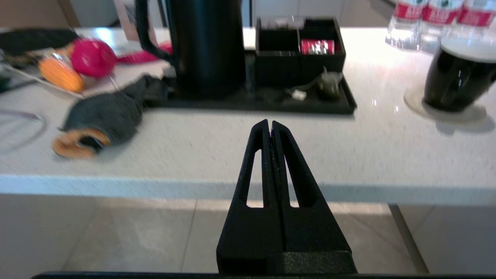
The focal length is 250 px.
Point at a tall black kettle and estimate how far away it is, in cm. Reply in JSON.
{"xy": [207, 42], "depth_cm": 41.7}
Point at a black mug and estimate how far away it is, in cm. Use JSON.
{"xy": [455, 80], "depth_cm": 37.9}
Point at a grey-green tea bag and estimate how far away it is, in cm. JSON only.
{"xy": [329, 83], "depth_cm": 43.4}
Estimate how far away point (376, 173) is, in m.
0.317
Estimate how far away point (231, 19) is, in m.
0.415
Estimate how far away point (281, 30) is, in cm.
50.4
